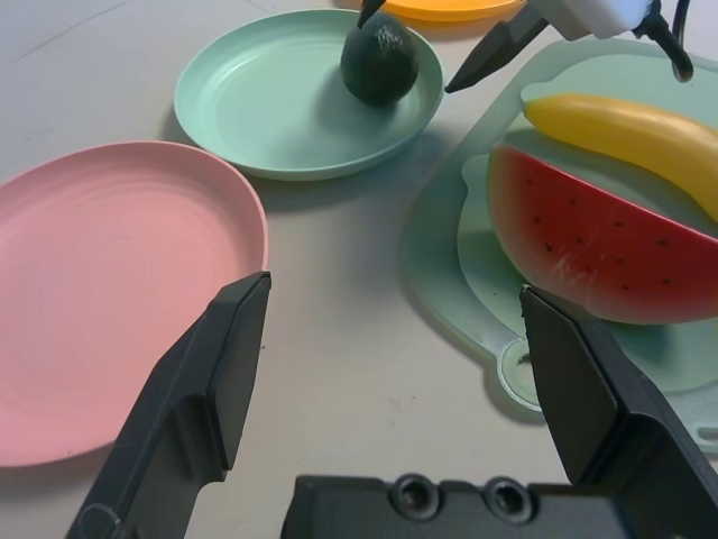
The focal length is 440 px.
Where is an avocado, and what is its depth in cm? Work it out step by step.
Position in the image: (379, 63)
Edge pixels: (350, 91), (409, 31)
Size in the image = sqrt((409 - 350)^2 + (91 - 31)^2) = 84 px
Physical size ≈ 5.9 cm
Distance from the camera = focal length * physical size / size in the image = 440 * 5.9 / 84 = 30.9 cm
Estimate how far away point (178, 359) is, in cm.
8.5
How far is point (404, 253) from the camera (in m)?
0.266
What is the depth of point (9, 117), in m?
0.363
